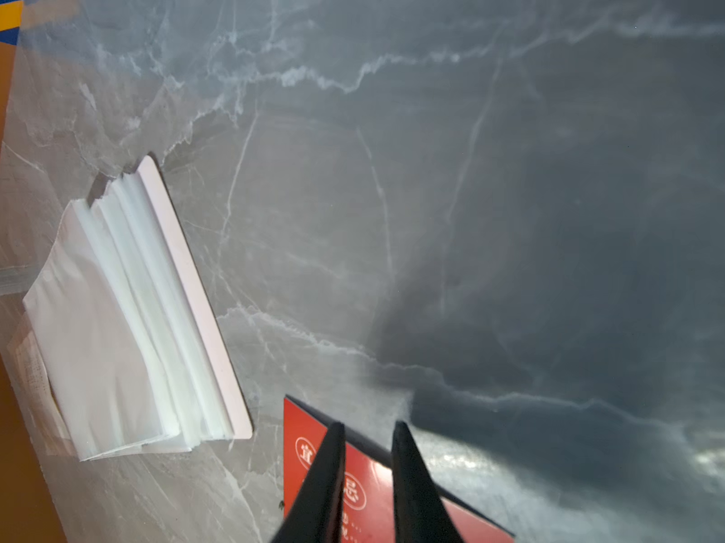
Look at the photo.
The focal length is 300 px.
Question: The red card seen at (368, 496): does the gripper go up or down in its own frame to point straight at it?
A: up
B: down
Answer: B

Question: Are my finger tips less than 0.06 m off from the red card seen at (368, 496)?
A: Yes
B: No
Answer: A

